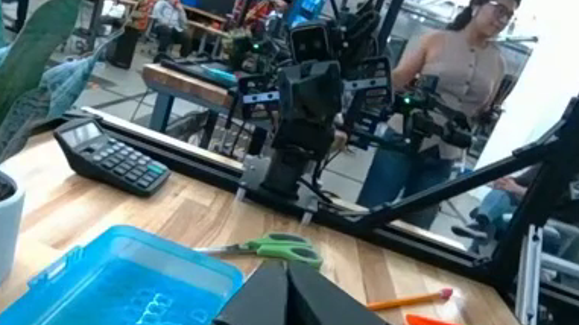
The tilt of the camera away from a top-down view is 77°.
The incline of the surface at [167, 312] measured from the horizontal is 1°.
